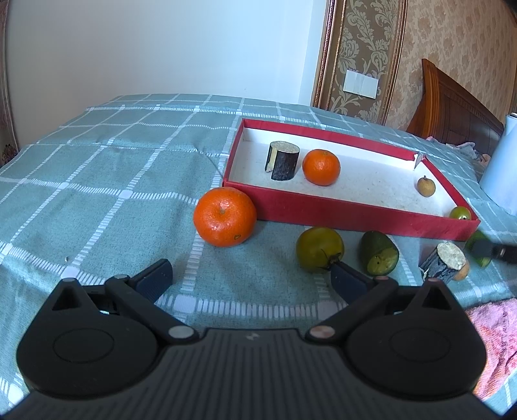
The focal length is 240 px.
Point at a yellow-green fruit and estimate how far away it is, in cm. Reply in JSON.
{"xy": [320, 247], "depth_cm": 15.3}
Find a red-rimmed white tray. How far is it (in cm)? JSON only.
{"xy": [374, 194], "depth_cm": 27.0}
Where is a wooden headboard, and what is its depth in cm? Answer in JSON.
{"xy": [448, 114], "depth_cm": 91.6}
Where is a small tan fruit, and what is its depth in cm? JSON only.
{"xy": [426, 187], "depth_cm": 27.6}
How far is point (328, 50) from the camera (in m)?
0.686
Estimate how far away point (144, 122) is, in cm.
38.6
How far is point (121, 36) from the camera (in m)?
0.583
